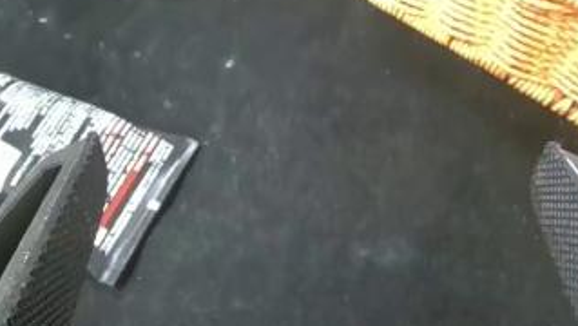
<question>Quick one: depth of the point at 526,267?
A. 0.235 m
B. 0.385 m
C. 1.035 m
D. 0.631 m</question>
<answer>A</answer>
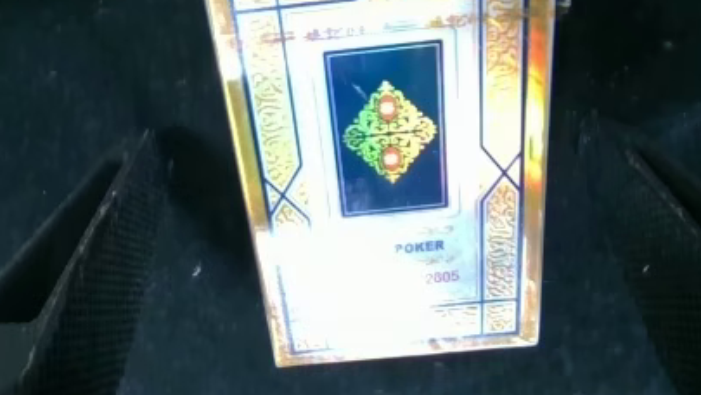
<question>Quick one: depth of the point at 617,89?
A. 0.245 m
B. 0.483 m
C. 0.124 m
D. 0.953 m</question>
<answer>C</answer>
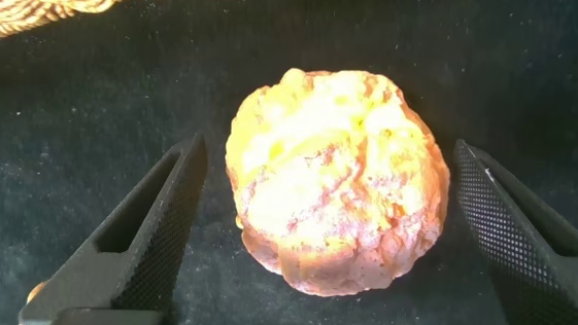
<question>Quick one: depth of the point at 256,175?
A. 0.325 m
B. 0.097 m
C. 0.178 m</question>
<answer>B</answer>
